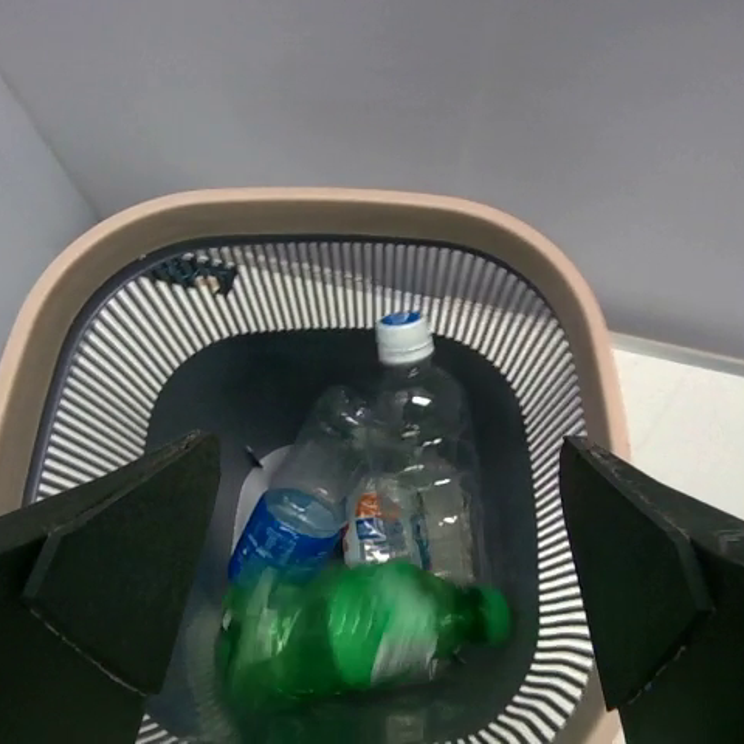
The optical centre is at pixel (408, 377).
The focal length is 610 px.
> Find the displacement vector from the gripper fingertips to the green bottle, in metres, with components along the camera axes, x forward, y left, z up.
(0.175, 0.017, -0.116)
